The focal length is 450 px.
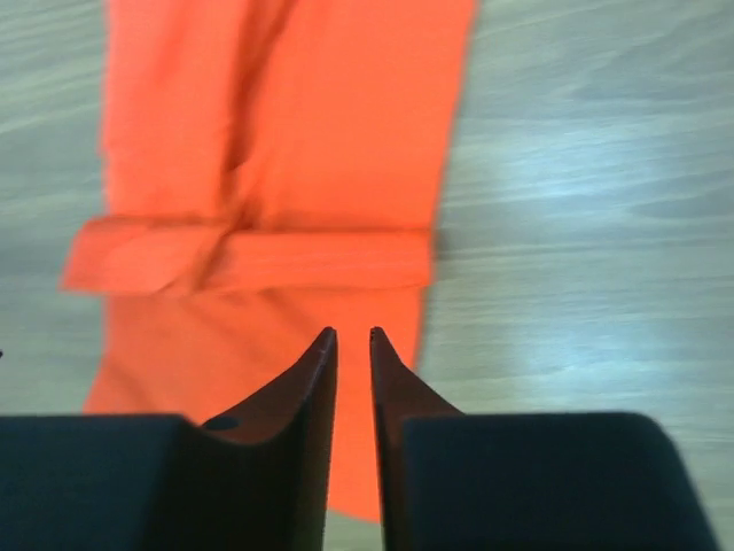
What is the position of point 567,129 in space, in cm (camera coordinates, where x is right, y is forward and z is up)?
(9.6, 21.9, 7.3)

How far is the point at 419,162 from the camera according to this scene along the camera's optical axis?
0.23 metres

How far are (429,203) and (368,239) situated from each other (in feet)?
0.13

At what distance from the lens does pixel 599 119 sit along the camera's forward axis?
0.21 m

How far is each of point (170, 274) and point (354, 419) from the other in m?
0.13

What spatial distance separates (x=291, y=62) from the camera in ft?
0.78

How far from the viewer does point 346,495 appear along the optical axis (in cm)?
27.7

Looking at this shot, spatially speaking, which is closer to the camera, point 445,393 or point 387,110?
point 387,110

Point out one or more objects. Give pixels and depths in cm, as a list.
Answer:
- shirt [288, 138]: 24.5 cm

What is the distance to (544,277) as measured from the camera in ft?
0.77

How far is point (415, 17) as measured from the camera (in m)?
0.22

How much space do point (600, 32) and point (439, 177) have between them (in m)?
0.10

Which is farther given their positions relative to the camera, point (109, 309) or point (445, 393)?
point (109, 309)

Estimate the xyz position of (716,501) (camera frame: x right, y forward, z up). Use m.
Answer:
(0.183, 0.236, -0.118)

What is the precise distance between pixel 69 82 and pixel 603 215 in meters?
0.32

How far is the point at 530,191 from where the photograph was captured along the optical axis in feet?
0.75

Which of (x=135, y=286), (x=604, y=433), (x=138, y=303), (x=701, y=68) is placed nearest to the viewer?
(x=604, y=433)

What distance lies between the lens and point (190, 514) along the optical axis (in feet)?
0.13
